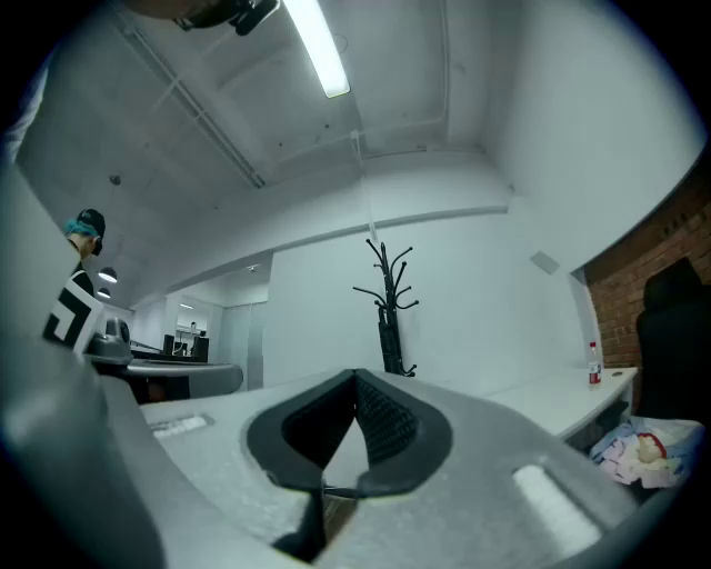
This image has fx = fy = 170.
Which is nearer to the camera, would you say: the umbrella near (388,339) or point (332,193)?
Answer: The umbrella near (388,339)
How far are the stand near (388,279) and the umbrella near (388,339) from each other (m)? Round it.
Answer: Approximately 0.3 m
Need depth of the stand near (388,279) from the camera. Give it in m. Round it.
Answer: Approximately 0.9 m
